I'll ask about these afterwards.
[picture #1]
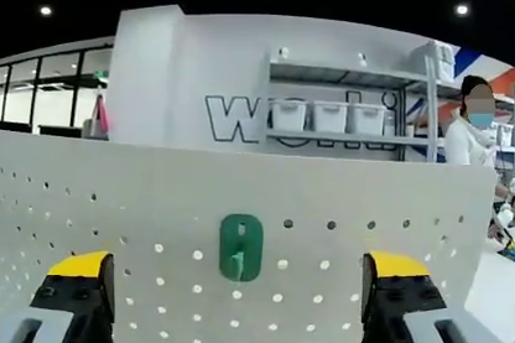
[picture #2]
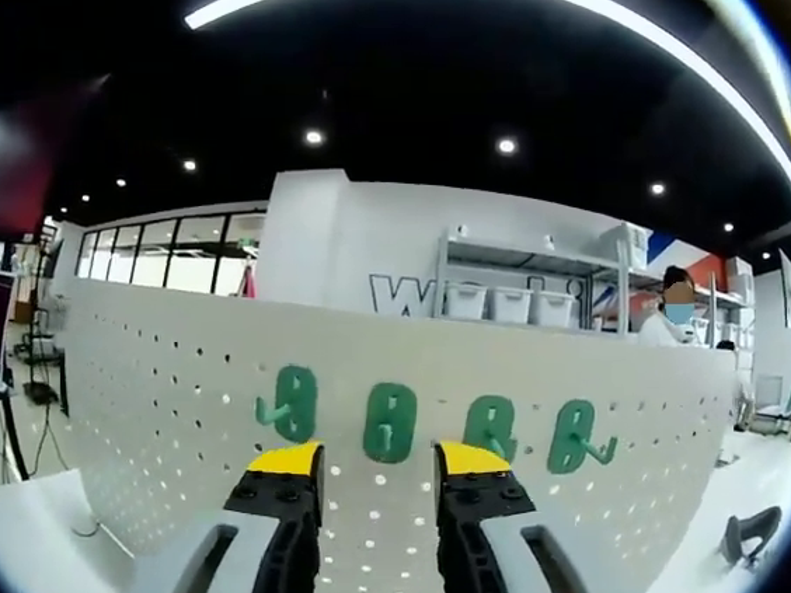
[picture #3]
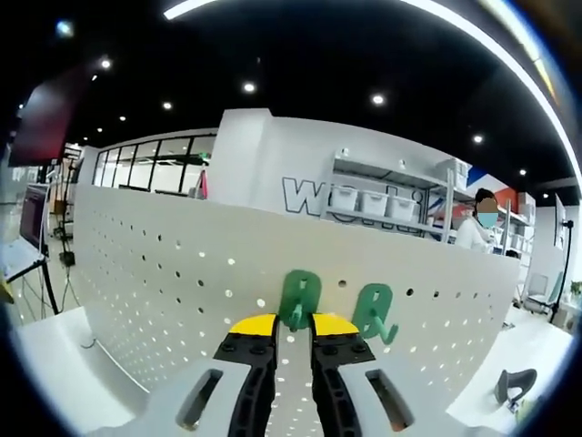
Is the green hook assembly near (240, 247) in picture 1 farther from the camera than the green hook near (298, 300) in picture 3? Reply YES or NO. YES
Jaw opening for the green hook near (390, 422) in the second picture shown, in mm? 25 millimetres
